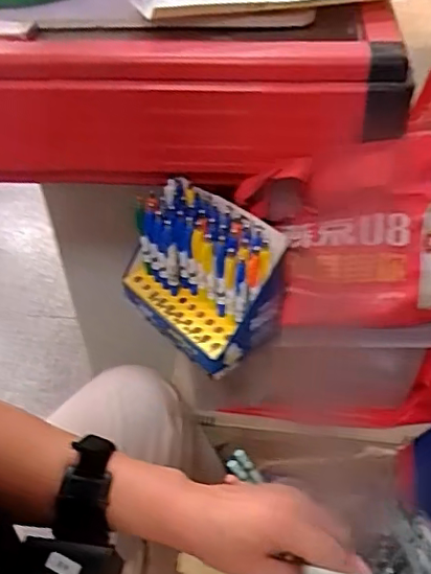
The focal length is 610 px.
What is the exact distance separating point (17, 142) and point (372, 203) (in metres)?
0.375

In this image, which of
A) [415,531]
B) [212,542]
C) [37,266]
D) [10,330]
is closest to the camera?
[212,542]

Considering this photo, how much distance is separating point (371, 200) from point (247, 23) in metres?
0.223

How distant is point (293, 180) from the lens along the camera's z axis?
63.6 cm

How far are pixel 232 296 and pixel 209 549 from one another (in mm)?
288

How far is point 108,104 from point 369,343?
398mm

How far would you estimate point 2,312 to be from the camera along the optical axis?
1417mm

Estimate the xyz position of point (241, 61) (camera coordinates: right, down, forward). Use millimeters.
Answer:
(25, -216, 604)

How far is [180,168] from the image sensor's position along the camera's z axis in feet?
2.206

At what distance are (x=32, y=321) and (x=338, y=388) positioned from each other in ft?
2.704

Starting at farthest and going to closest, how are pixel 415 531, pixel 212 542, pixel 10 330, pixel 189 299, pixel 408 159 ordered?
pixel 10 330 > pixel 189 299 > pixel 408 159 > pixel 415 531 > pixel 212 542

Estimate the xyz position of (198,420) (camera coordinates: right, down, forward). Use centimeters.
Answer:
(-2.4, 18.6, 82.7)

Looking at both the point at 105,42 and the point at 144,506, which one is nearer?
the point at 144,506

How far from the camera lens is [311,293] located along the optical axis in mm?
687

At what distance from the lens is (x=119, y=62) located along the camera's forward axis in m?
0.608

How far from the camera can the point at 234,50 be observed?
609 mm

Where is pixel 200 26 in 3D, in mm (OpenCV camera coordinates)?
(-15, -270, 660)

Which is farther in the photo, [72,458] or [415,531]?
[415,531]

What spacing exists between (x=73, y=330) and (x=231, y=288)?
0.814 m

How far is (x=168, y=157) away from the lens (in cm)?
66.2

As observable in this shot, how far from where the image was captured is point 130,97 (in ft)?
2.056

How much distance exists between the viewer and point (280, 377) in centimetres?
84.6
